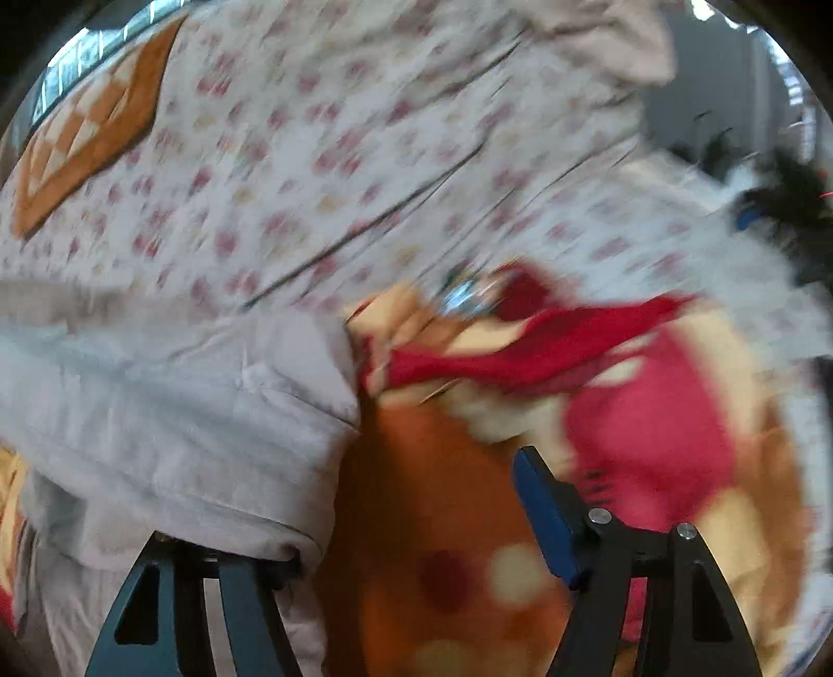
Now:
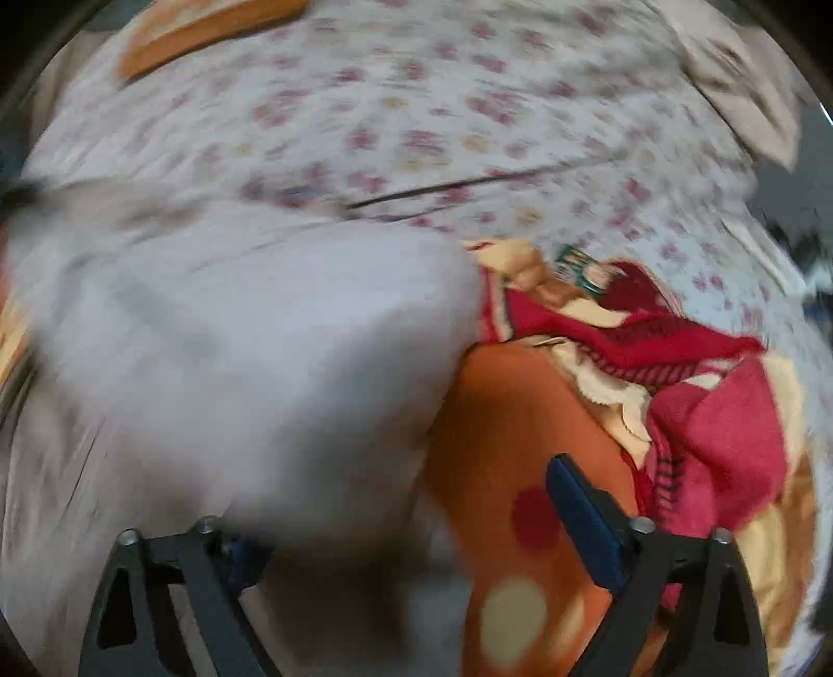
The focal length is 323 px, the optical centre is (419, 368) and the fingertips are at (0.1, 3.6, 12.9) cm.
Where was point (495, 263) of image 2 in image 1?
[378, 322]
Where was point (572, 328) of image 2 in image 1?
[461, 367]
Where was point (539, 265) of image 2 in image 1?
[418, 310]
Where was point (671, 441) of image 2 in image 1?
[591, 451]
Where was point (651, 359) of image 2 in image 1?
[554, 366]
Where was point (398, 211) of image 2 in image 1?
[280, 301]
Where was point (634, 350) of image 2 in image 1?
[533, 363]
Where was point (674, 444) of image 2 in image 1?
[595, 454]
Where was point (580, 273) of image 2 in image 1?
[468, 295]
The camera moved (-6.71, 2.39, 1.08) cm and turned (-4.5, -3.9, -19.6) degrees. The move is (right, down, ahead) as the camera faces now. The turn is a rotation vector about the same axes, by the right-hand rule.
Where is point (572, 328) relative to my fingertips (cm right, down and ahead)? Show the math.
Match in image 1: (461, 367)
Lens distortion: too large to triangulate
Estimated depth ≈ 22.2 cm
Right of the camera ≈ 11.5 cm
Down from the camera ≈ -3.0 cm
Offset = (right, down, depth) - fingertips = (11.5, -3.0, 22.2) - (0.1, 3.6, 12.9) = (11.4, -6.6, 9.3) cm
If I closed now, would that point be between the fingertips? no
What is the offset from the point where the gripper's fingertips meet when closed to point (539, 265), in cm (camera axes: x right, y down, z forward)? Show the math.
Match in image 1: (418, 310)
Lens distortion: too large to triangulate
Estimated depth ≈ 26.5 cm
Right of the camera ≈ 10.7 cm
Down from the camera ≈ -9.2 cm
Offset = (right, down, depth) - fingertips = (10.7, -9.2, 26.5) - (0.1, 3.6, 12.9) = (10.6, -12.8, 13.6) cm
If I closed now, would that point be between the fingertips? no
